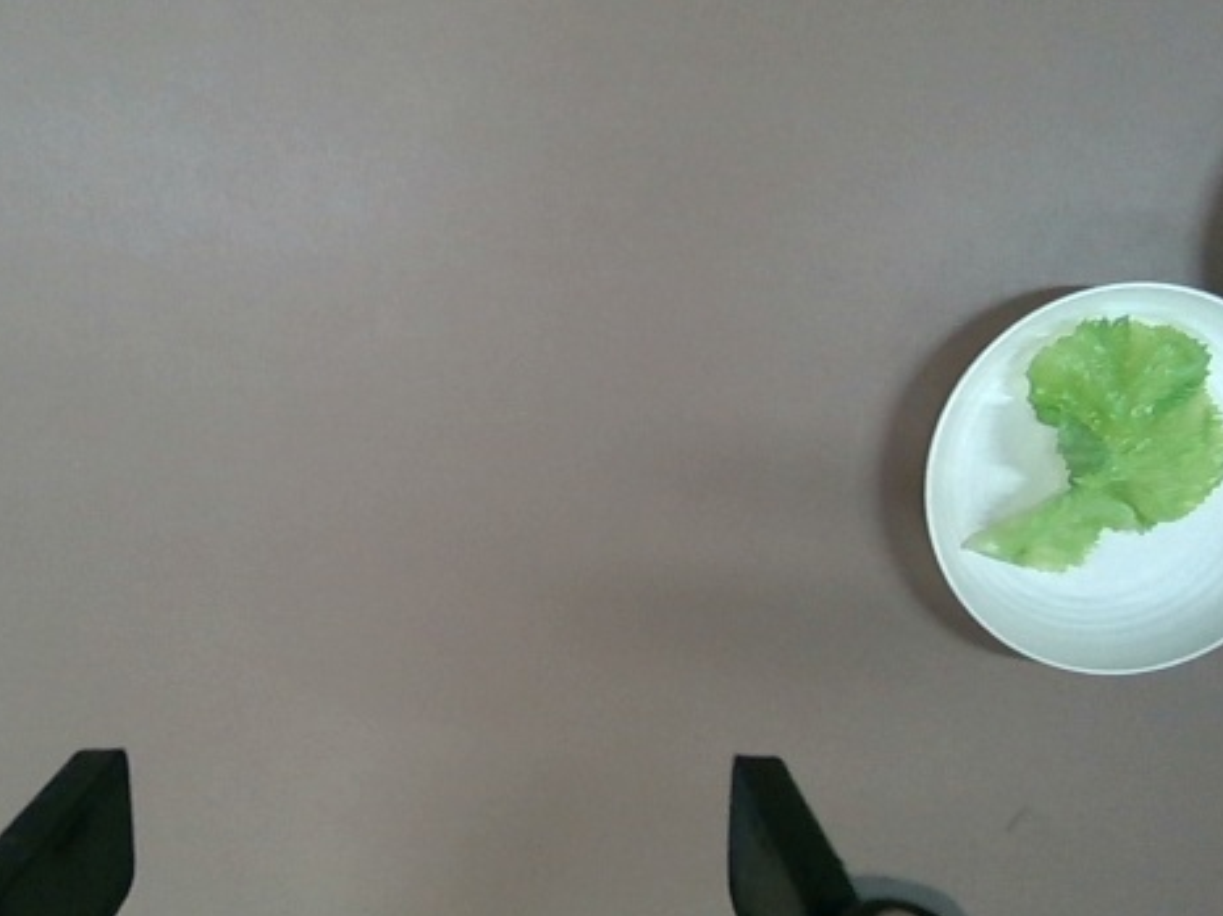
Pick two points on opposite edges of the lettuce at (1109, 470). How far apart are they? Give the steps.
Physical size ≈ 14.4 cm
Edge pixels: (1076, 565), (1160, 327)
Size in the image = √((1160 - 1076)² + (565 - 327)²) = 252 px
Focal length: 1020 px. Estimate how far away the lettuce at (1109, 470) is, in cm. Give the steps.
Depth = focal length · physical size / size in the image = 1020 · 14.4 / 252 = 58.3 cm
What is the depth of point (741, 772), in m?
0.141
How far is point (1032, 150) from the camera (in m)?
0.576
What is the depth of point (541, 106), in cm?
58.0
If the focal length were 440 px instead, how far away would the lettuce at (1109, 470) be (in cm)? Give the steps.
Depth = focal length · physical size / size in the image = 440 · 14.4 / 252 = 25.1 cm
